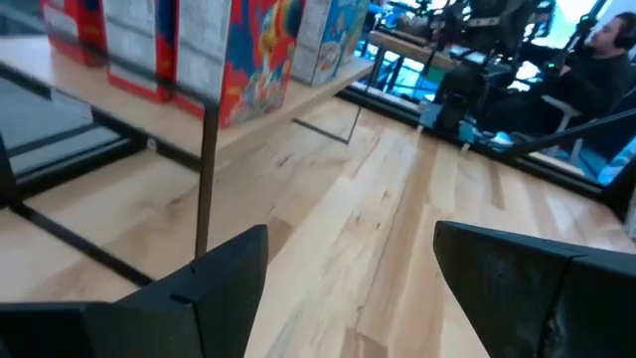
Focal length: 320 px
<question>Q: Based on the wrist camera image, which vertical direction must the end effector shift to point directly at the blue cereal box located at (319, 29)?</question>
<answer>up</answer>
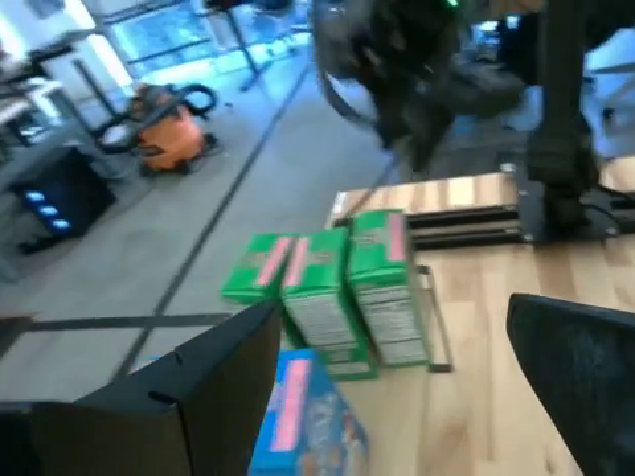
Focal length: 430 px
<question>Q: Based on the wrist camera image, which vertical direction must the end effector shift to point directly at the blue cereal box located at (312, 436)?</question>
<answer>down</answer>
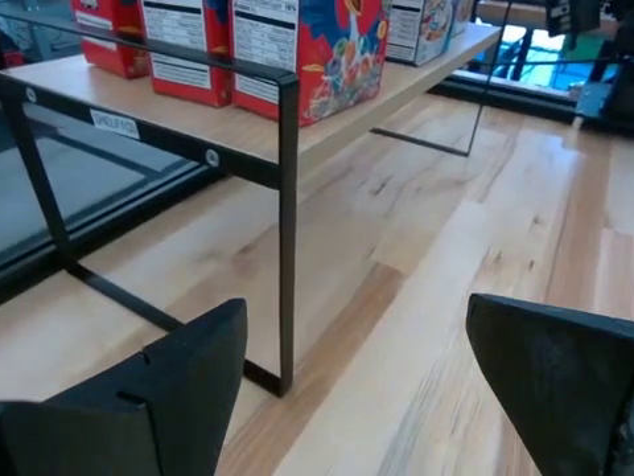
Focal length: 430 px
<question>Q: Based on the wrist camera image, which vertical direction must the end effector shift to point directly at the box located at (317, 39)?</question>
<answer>up</answer>
